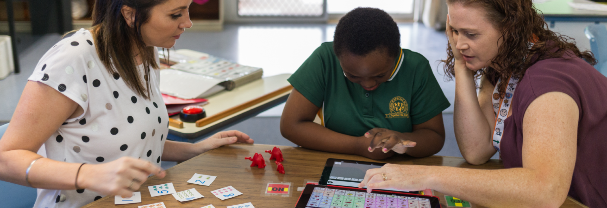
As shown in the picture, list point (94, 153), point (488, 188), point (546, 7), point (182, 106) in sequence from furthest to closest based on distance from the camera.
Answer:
point (546, 7), point (182, 106), point (94, 153), point (488, 188)

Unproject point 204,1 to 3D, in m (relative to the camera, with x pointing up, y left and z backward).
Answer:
(1.57, 1.52, -6.59)

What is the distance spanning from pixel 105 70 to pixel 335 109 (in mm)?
711

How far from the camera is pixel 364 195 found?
1098 mm

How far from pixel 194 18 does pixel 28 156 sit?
5914mm

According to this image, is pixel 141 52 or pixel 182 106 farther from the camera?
pixel 182 106

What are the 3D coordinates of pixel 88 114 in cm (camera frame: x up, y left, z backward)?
(-3, 58, -116)

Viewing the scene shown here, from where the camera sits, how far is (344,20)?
128 centimetres

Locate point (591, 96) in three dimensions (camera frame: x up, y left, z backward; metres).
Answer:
(0.02, -0.69, -1.03)

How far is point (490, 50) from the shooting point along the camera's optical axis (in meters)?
1.18

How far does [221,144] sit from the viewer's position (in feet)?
4.73

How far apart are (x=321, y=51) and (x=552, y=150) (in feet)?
2.47

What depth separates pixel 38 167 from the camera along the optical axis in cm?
100

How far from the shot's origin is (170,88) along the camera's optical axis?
2.09m

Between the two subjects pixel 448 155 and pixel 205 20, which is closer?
pixel 448 155

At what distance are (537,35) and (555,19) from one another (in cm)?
272

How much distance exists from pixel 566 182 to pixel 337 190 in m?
0.52

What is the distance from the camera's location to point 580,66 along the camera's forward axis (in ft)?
3.51

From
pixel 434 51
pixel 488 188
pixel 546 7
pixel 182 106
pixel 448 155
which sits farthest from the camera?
pixel 434 51

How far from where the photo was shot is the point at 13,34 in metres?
4.06

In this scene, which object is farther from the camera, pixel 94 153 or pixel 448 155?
pixel 448 155

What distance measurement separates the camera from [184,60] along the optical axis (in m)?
2.50

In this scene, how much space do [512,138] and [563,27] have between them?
2.91 metres
